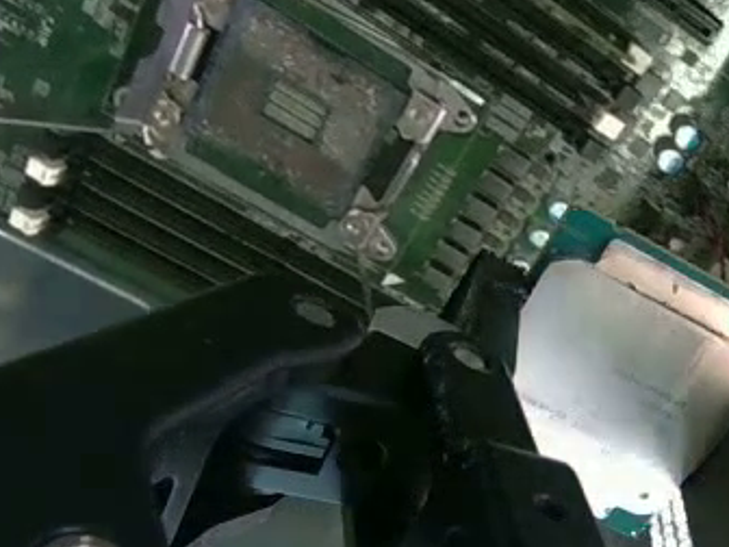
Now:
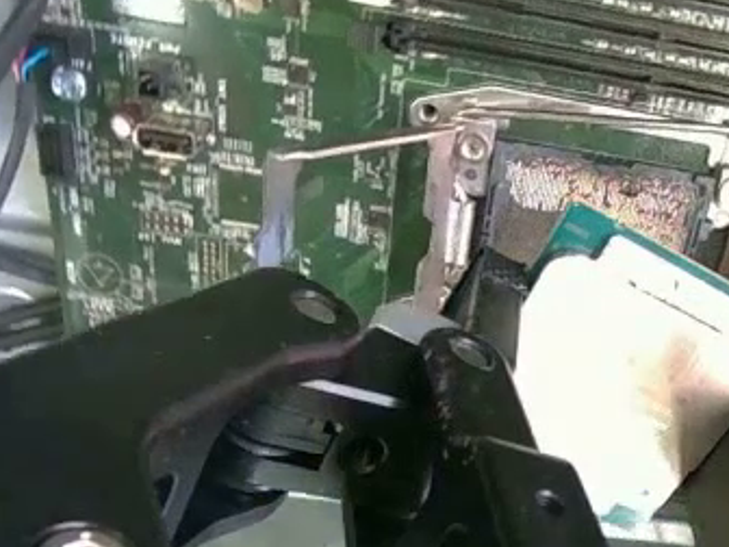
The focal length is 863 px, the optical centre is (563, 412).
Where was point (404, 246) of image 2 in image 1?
[137, 42]
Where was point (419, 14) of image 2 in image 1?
out of view
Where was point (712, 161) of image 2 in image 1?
[411, 82]
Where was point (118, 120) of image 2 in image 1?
out of view
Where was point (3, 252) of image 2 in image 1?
out of view
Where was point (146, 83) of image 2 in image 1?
out of view
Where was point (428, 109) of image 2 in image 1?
out of view
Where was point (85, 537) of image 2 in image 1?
on the gripper
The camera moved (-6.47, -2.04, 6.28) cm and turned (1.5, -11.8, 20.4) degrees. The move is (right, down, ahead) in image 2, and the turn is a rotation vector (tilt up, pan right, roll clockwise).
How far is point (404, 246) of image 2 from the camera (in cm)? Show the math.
In image 1: (137, 42)
Lens distortion: small
Corrected for the turn = (137, 42) rotated by (-1.5, 11.8, -20.4) degrees = (254, 224)
Disparity in x = 254 - 404 = -150 px
Pixels from centre = 254 - 563 = -309 px
Depth = (focal length · move right - pixels from centre · move ahead) / disparity = (863 · (-6.47) - (-309) · 6.28) / (-150) = (-5583.61 - (-1940.52)) / (-150) = -3643.09 / (-150) = 24.3 cm
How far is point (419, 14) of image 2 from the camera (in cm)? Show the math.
In image 1: out of view, so can't triangulate
Estimated depth ≈ 20.2 cm
